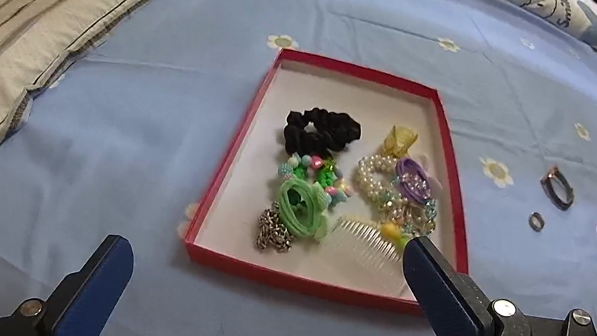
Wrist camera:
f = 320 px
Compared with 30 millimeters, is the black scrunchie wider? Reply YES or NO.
YES.
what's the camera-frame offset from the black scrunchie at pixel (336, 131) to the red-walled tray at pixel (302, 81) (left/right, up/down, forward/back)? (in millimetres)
21 left / 67 up / 105 forward
